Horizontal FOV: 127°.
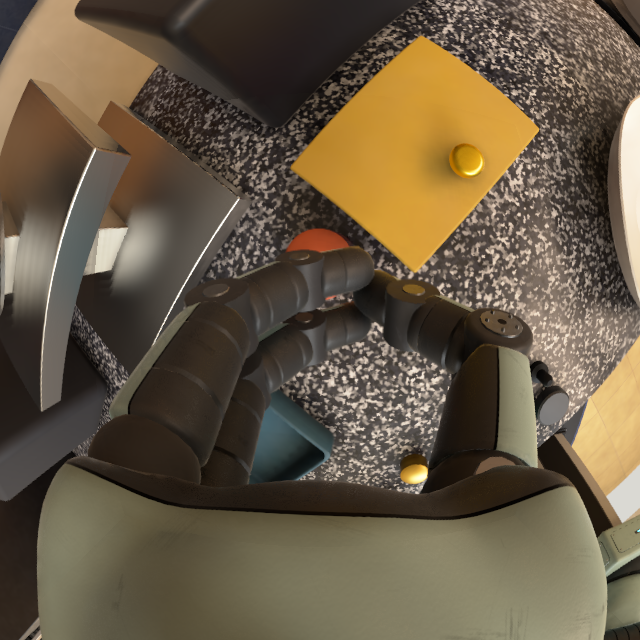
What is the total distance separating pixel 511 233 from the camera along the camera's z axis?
210mm

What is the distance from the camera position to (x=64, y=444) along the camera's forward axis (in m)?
0.30

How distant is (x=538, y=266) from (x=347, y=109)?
0.698 ft

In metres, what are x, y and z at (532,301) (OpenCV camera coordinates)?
(0.200, -0.017, 0.221)

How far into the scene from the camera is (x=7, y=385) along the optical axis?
0.21 m

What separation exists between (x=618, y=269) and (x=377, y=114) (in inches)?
11.55

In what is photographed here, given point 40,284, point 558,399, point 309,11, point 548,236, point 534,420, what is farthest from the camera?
point 558,399

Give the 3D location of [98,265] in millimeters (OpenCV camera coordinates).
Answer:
(-241, -59, 246)

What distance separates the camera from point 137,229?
0.827 feet

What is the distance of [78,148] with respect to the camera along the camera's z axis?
100 millimetres

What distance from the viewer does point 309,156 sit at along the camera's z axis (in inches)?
6.82

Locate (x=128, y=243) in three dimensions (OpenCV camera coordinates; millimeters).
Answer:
(-208, -83, 259)

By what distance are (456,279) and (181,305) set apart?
0.27 metres

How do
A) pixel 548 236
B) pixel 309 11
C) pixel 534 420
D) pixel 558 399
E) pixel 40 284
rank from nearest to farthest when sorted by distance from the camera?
pixel 534 420 < pixel 309 11 < pixel 40 284 < pixel 548 236 < pixel 558 399

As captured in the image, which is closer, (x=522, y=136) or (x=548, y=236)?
(x=522, y=136)

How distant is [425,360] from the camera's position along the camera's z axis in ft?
0.84

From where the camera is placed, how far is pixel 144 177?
23.6 centimetres

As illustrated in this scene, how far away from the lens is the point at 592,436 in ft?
3.57

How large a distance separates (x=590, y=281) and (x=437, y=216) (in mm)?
202

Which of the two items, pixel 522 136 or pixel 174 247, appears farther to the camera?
pixel 174 247

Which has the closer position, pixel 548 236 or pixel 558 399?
pixel 548 236

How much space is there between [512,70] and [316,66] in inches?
7.70

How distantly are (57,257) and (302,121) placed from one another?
22.7 cm
